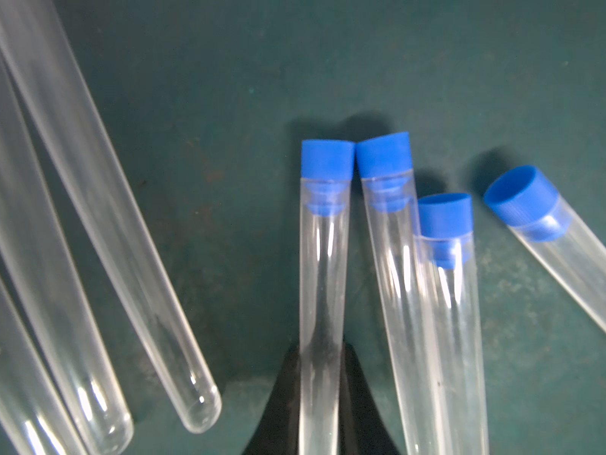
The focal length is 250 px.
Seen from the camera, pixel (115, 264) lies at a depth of 4 inches.
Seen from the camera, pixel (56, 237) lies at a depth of 4 inches.
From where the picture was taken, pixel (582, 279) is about 3 inches away.
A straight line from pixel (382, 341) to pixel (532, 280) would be 2 inches long.
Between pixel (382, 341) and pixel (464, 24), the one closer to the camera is pixel (464, 24).
